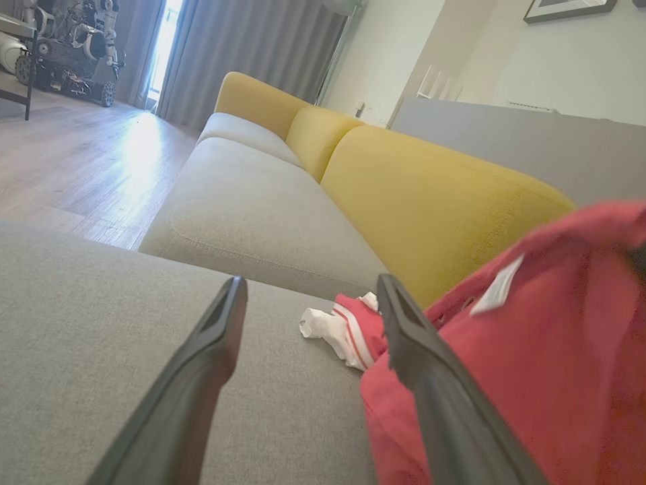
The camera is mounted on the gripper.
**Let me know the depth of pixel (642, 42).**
40.7 inches.

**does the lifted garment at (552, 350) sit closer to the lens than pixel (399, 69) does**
Yes.

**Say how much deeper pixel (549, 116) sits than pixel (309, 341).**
24.5 inches.

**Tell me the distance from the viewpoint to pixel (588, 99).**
45.5 inches.

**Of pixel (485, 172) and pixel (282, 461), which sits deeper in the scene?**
Pixel (485, 172).

